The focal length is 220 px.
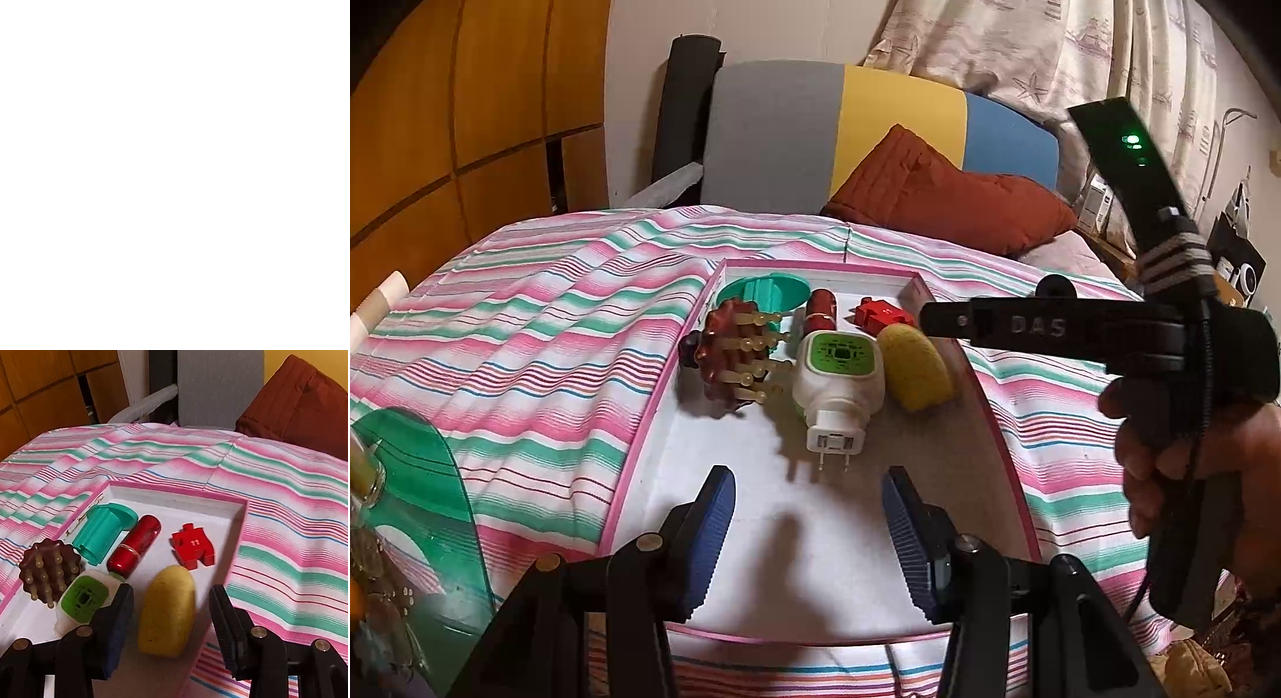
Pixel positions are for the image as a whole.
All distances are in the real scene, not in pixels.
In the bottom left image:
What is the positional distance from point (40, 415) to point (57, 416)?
0.105 metres

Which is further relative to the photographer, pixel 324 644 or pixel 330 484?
pixel 330 484

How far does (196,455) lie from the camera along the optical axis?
322 millimetres

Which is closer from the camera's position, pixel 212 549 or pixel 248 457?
pixel 212 549

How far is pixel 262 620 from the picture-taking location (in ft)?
0.520

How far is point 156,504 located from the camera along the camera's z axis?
0.267 metres

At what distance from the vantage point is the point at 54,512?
29.9 centimetres

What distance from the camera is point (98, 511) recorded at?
0.747 ft

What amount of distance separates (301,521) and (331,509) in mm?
52

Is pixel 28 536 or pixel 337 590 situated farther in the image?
pixel 28 536

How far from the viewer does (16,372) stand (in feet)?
1.843

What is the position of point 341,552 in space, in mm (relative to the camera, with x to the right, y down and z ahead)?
(180, 29, 183)

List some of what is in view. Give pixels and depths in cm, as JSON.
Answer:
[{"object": "brown spiky ball", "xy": [49, 568], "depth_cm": 16.3}, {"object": "red cylinder", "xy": [136, 546], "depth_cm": 20.3}, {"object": "teal cup", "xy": [100, 535], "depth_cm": 21.2}]

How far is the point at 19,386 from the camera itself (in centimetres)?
61.0

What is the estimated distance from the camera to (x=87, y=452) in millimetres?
407

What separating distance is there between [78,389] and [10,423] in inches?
16.70

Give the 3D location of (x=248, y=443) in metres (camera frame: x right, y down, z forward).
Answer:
(0.127, -0.139, 0.344)

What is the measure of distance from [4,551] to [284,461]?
45.6 centimetres
